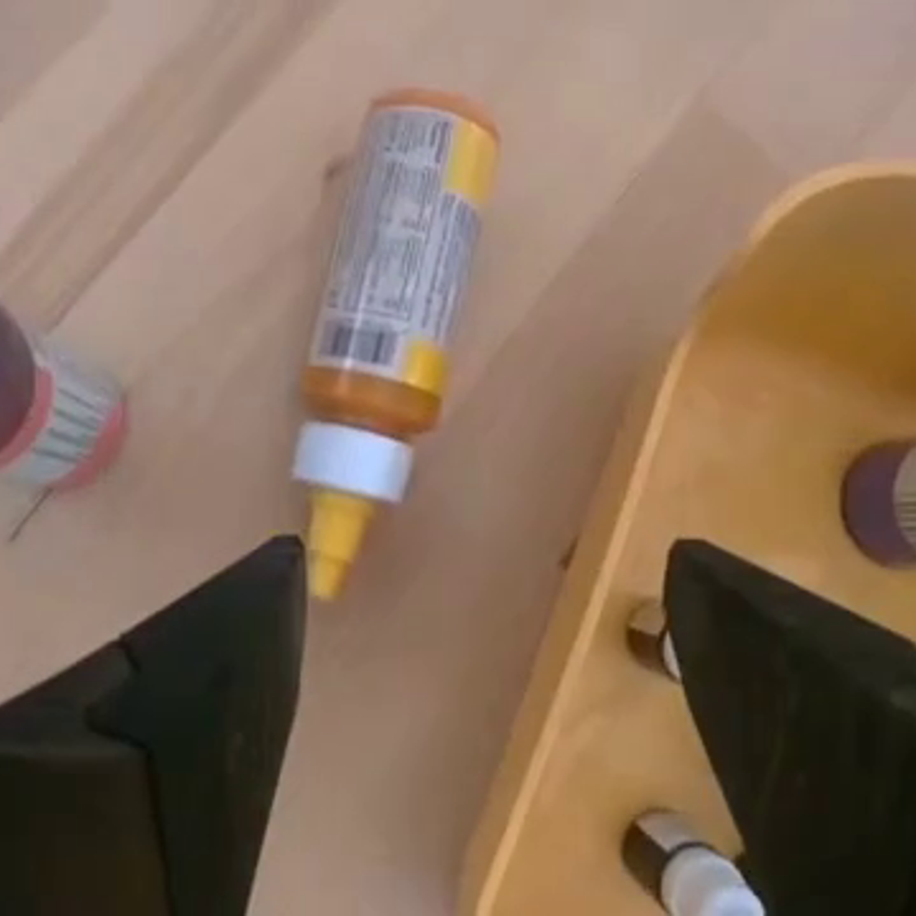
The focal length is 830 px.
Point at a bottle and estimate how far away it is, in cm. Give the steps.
Location: (421, 176)
Endpoints: (324, 599), (439, 93)
Span in the image = √((439 - 324)² + (599 - 93)²) = 519 px
Real span ≈ 12.2 cm
Depth = focal length · real span / span in the image = 830 · 12.2 / 519 = 19.5 cm
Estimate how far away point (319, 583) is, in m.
0.196
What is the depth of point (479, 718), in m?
0.214
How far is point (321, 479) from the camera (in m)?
0.189
